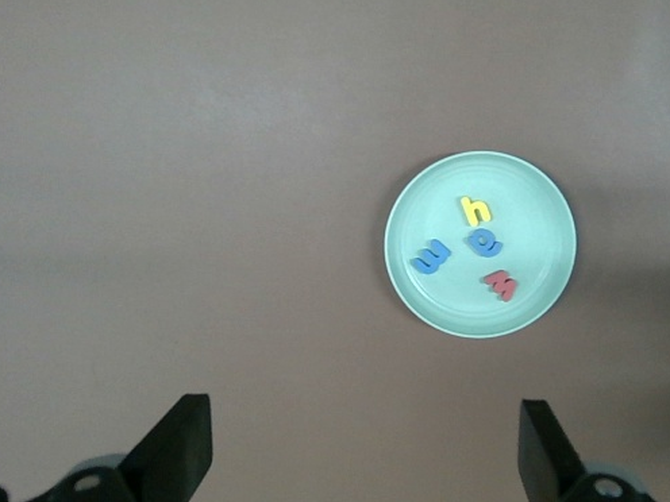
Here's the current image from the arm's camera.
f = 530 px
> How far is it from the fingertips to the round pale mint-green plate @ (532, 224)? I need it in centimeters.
43.1 centimetres
